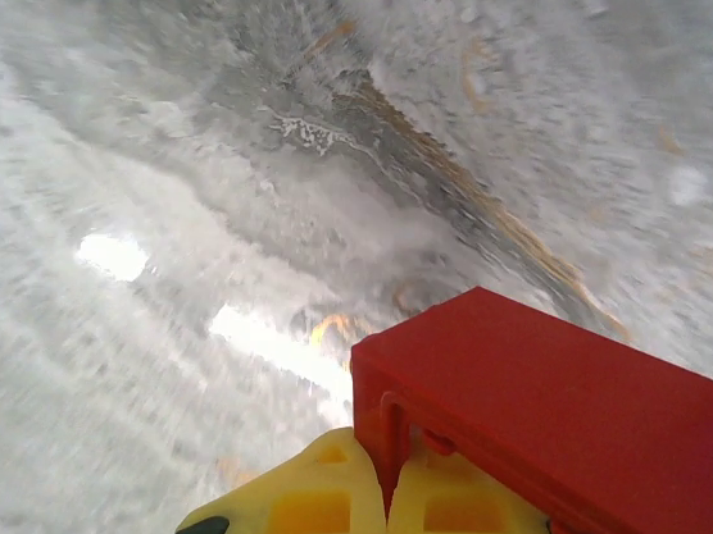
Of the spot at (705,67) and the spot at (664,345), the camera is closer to the spot at (705,67).
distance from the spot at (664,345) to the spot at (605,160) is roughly 62 millimetres
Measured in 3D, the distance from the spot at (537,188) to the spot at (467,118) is 26 millimetres.
